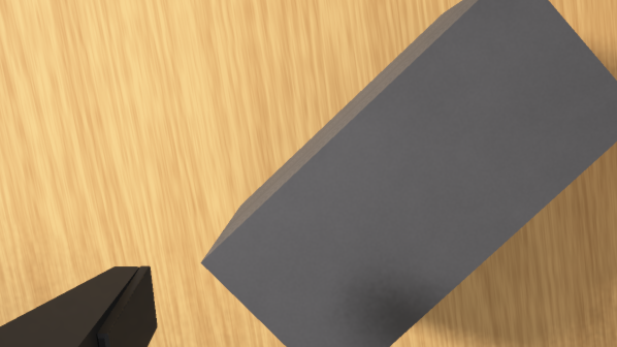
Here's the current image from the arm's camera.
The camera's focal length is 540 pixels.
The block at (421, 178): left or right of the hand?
Right.
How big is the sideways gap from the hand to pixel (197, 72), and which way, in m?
Left 0.057 metres.
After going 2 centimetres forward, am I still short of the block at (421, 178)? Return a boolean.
True
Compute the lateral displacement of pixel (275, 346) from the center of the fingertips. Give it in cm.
Left 3.1 centimetres.
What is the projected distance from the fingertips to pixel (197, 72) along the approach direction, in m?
Roughly 0.112 metres.
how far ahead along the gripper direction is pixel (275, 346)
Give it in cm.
Roughly 9.0 centimetres.
